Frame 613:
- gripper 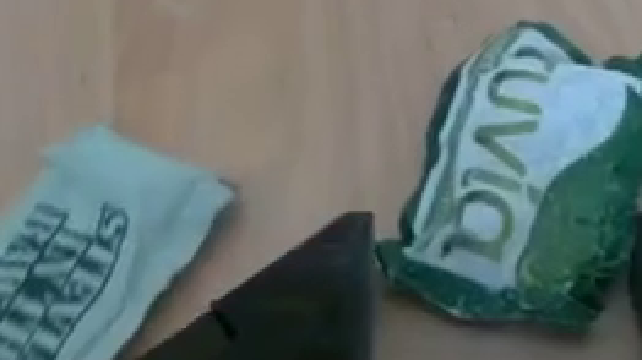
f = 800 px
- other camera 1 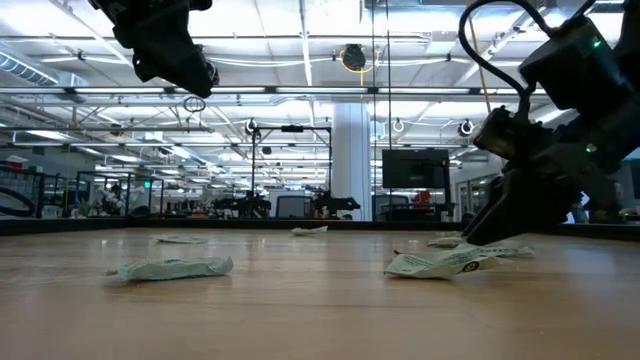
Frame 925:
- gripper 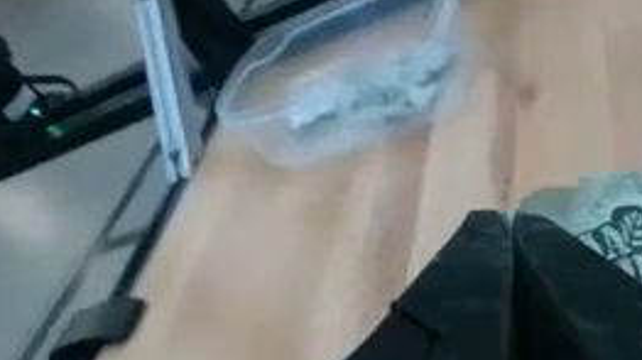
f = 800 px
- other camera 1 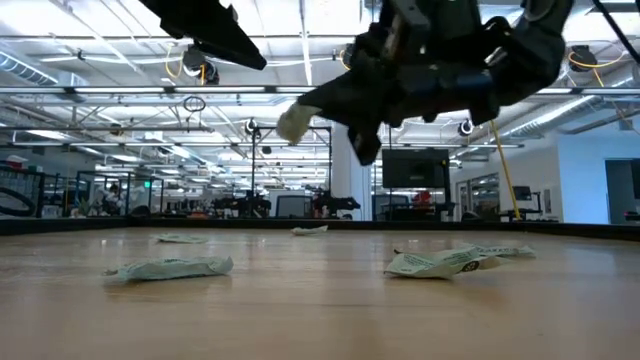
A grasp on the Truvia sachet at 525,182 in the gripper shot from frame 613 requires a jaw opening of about 3.1 cm.
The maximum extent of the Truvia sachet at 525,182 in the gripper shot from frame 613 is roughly 4.4 cm.
